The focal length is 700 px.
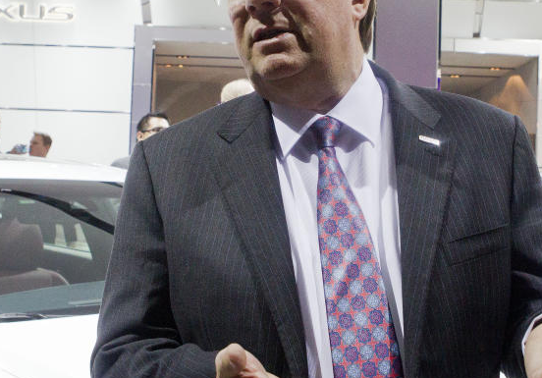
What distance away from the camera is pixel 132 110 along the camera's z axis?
11.8m

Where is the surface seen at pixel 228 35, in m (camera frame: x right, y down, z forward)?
(-0.71, -2.56, 11.67)

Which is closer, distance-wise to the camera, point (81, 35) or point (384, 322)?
point (384, 322)

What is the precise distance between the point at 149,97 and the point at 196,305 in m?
11.0

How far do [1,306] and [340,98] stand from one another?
1.65 meters

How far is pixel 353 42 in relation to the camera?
129 cm

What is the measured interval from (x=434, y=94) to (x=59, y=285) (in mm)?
1821

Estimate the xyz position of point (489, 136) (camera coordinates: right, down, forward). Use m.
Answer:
(0.38, -0.09, 1.20)

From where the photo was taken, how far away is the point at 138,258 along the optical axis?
1.14 m

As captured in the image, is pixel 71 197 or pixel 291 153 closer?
pixel 291 153

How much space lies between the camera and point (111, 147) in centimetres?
1193

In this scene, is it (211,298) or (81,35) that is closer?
(211,298)

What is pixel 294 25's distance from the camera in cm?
119

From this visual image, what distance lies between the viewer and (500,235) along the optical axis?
1.12 metres

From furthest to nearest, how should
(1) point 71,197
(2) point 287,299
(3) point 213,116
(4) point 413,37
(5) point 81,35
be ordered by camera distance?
(5) point 81,35 → (4) point 413,37 → (1) point 71,197 → (3) point 213,116 → (2) point 287,299

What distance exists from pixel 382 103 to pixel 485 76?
14222mm

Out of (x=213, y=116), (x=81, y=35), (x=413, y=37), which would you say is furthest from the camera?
(x=81, y=35)

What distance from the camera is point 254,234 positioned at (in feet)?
3.58

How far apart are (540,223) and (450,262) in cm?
20

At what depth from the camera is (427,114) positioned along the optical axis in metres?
1.23

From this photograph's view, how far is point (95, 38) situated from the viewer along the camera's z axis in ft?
38.9

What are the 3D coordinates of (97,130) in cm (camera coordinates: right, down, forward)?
(-287, -99, 1188)

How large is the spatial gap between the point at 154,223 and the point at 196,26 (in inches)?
433
